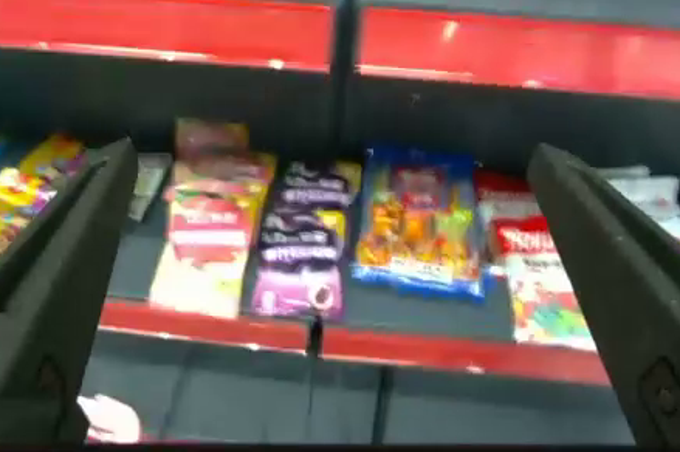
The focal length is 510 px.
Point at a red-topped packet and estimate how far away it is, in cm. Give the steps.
Pixel: (549, 319)
Edges: (527, 219), (555, 345)
Size in the image = sqrt((555 - 527)**2 + (345 - 219)**2) = 129 px
Physical size ~ 15.7 cm
Distance = focal length * physical size / size in the image = 510 * 15.7 / 129 = 62.1 cm
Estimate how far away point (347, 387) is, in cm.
93.0
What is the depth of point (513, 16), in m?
0.293
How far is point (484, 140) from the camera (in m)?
0.747
